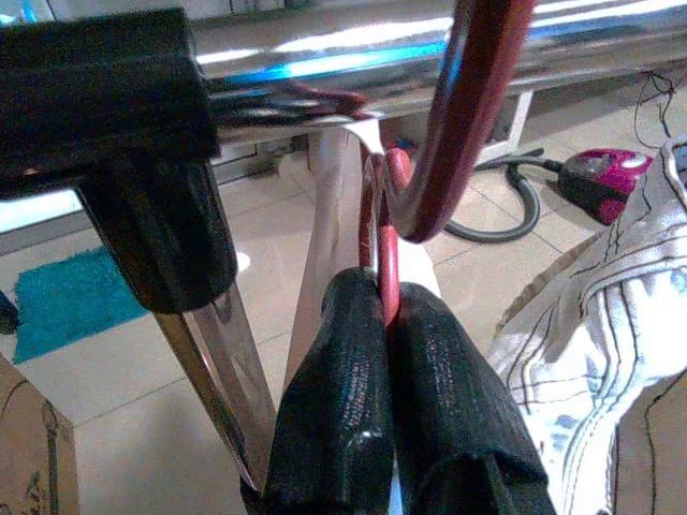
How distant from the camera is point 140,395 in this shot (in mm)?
930

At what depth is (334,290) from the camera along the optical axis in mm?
85

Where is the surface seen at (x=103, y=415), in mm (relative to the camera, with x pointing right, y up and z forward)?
(-509, -332, 908)

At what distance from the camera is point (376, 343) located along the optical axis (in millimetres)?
66

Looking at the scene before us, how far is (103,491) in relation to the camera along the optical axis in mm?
821

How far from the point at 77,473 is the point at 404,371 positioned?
1.02m

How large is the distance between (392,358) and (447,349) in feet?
0.03

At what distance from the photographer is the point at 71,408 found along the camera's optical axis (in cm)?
91.9

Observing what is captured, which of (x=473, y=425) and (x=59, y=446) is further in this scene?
(x=59, y=446)

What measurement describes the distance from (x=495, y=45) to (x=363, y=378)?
45 mm

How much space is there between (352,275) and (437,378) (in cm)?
3.2

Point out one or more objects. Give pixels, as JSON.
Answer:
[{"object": "black end fitting", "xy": [129, 140]}, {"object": "hanger", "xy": [473, 118]}]

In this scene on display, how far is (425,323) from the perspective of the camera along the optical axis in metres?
0.07

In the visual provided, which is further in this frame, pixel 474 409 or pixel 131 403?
pixel 131 403

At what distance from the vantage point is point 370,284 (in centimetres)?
8.4

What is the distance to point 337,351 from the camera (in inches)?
2.49

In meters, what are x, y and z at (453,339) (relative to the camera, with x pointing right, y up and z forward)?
(0.017, -0.013, 0.070)
